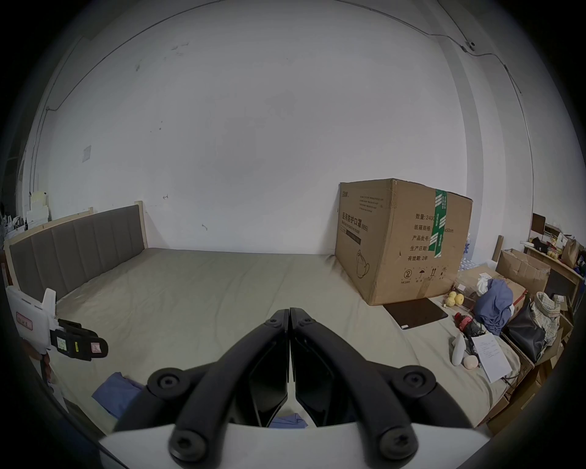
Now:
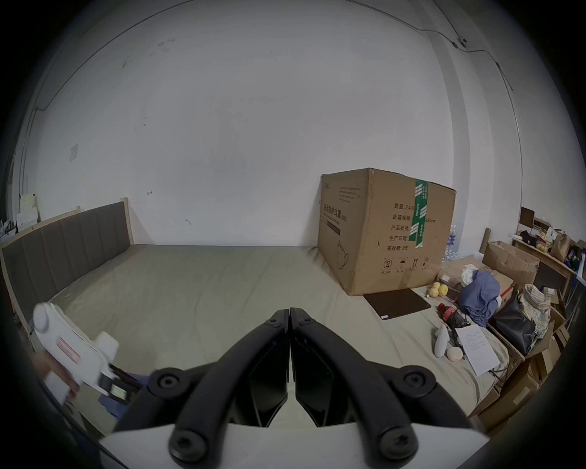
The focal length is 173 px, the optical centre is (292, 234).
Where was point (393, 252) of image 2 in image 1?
[413, 262]
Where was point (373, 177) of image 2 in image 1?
[396, 188]
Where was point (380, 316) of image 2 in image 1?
[400, 326]
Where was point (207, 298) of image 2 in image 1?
[226, 306]
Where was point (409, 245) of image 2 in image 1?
[428, 255]
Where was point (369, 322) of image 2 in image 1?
[389, 332]
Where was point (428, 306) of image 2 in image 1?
[446, 315]
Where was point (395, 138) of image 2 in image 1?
[411, 146]
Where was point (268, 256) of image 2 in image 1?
[286, 264]
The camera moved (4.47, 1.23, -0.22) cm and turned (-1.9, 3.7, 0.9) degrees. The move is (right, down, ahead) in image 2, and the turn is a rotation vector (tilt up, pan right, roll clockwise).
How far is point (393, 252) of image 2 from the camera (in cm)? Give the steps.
Match in image 1: (413, 262)
Lens distortion: too large to triangulate
Depth by eye ≈ 61.4 cm
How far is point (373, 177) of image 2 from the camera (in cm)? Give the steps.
Match in image 1: (396, 188)
Lens distortion: too large to triangulate
Depth by eye ≈ 52.8 cm
